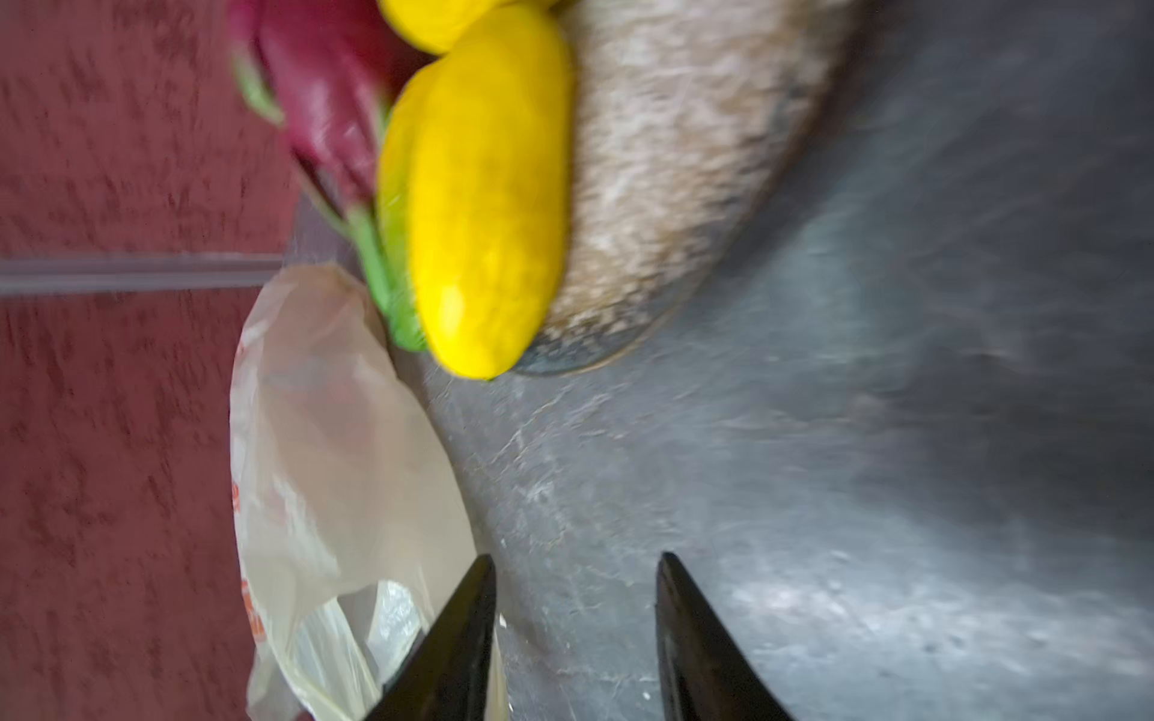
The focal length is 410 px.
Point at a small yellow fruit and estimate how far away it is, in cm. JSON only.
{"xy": [490, 143], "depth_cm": 12.9}
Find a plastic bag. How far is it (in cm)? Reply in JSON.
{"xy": [354, 536], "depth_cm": 24.7}
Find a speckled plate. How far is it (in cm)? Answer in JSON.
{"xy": [703, 79], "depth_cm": 11.4}
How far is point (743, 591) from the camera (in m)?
0.14
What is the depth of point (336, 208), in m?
0.21
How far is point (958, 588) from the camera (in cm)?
9.8
